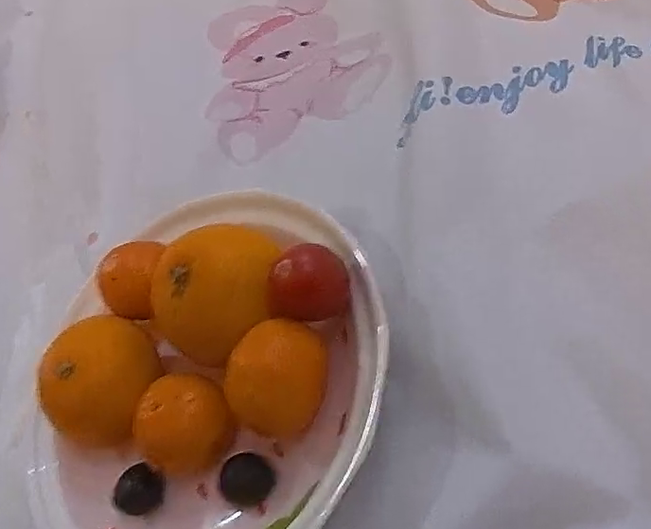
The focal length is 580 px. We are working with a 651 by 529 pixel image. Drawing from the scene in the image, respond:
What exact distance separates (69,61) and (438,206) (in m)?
0.38

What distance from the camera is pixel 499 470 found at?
176mm

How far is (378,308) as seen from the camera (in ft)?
0.69

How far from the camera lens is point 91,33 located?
0.46 meters

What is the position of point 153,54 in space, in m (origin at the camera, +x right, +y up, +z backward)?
(-0.119, 0.161, -0.401)

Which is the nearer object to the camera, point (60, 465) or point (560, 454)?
point (560, 454)

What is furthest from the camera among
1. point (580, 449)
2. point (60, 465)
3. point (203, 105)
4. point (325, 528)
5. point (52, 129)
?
point (52, 129)

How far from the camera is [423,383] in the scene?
0.20 meters

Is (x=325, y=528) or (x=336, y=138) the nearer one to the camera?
(x=325, y=528)

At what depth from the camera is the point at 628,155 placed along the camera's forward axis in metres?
0.21

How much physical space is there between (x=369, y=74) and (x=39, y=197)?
0.25 metres

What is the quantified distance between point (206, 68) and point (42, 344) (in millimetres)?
205

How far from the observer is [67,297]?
32.6cm

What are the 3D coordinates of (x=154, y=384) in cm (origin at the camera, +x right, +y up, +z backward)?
(-7.2, -5.0, -23.5)

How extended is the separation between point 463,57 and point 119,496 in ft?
0.85

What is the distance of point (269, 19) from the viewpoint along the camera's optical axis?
36.3 cm

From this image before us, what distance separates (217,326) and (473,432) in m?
0.11

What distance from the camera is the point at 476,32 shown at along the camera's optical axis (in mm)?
270

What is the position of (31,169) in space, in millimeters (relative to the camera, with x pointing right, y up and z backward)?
(-220, 83, -406)

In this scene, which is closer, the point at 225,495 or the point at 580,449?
the point at 580,449

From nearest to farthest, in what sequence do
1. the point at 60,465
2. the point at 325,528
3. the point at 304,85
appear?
1. the point at 325,528
2. the point at 60,465
3. the point at 304,85

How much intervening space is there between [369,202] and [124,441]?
0.513 feet

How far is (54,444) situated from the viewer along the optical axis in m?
0.27
